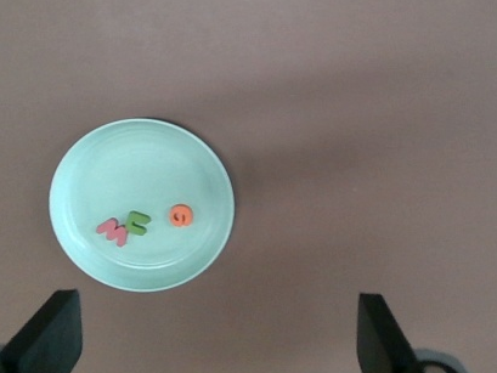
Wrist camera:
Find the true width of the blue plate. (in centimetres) 19.9
